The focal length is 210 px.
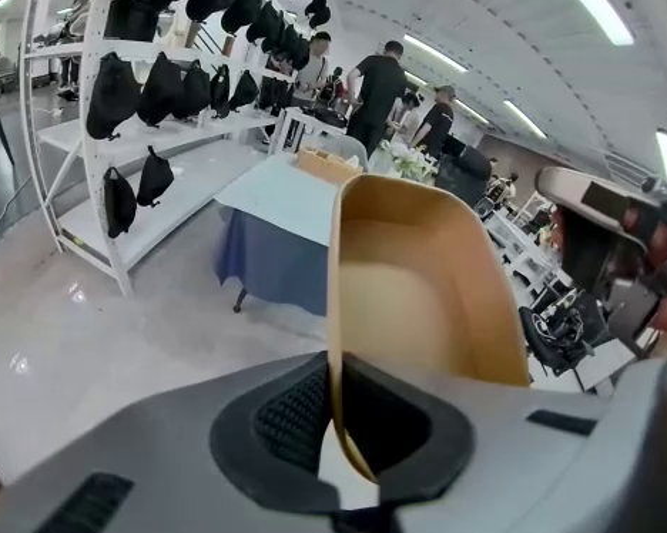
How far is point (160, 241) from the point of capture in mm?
1102

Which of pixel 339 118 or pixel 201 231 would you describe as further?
pixel 339 118

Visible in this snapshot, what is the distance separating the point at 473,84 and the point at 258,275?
19.764 feet

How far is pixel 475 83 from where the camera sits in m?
3.300

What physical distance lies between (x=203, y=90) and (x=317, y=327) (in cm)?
126.3

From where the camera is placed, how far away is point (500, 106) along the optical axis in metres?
3.508

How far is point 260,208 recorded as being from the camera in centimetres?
60.9

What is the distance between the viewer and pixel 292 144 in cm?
257.2

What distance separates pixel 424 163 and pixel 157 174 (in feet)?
3.720

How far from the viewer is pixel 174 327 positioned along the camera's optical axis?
0.863 m

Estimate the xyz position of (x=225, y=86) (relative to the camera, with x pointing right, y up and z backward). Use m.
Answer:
(-0.546, 0.896, -0.801)

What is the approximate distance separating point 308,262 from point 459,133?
23.090 ft

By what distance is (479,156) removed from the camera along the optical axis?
1.262 metres

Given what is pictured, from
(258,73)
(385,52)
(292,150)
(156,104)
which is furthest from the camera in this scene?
(292,150)

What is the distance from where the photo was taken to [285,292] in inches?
32.54

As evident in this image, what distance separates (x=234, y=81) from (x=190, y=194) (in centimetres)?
152.8

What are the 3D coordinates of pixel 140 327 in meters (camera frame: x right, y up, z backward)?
(-0.877, -0.295, -0.781)

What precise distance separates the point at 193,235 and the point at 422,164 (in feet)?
4.580

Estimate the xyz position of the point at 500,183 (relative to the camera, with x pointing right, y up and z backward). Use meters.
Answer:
(3.630, 1.738, -3.745)

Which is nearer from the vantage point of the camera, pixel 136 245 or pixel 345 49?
pixel 136 245

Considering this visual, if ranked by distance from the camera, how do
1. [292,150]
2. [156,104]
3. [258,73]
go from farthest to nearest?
[292,150] > [258,73] > [156,104]

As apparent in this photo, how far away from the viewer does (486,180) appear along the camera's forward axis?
1387 mm

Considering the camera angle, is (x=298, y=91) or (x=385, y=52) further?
(x=298, y=91)
